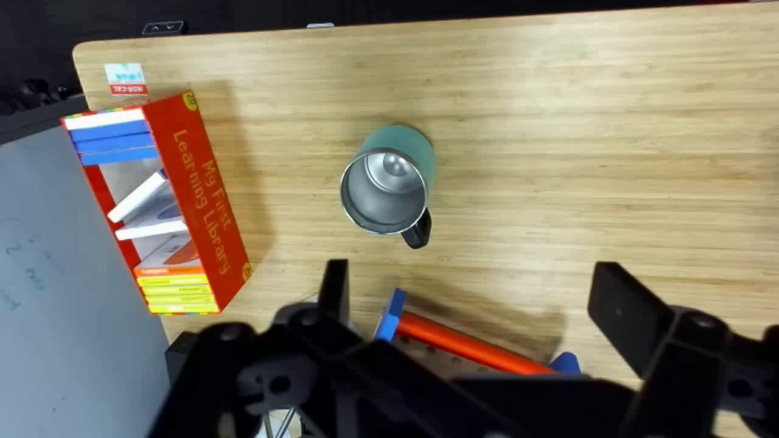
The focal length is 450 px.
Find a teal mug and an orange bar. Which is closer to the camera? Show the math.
Teal mug: pixel (387, 175), depth ≈ 51.4 cm
Orange bar: pixel (417, 327), depth ≈ 59.9 cm
Comparison: 51.4 < 59.9
Closer: teal mug
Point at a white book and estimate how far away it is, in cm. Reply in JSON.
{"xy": [147, 190], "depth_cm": 56.2}
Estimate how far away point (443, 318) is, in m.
0.624
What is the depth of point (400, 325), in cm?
60.2
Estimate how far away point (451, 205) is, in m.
0.545
